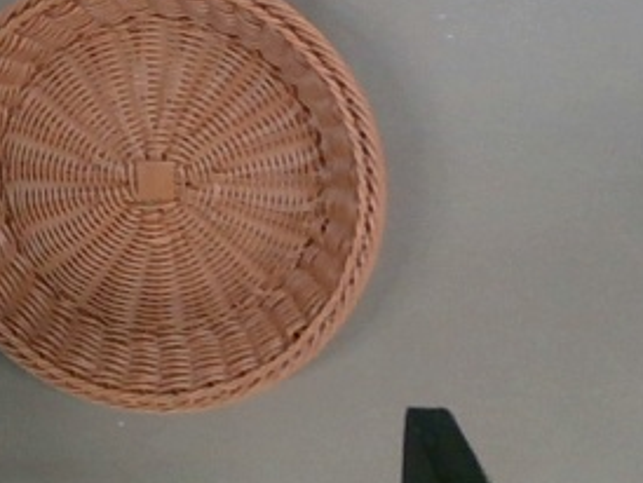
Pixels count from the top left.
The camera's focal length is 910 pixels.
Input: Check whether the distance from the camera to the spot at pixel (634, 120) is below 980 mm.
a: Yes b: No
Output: a
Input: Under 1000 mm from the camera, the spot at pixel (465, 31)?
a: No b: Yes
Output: b
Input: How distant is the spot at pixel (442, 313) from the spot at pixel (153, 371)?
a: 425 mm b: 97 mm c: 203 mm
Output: c
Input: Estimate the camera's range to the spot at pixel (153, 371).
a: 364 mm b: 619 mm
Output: b
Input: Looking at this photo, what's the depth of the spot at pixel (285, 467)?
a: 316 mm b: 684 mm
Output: b
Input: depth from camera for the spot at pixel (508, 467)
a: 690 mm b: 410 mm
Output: a
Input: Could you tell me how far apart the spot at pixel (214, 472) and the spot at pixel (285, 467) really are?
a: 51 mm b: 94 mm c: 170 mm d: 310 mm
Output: a
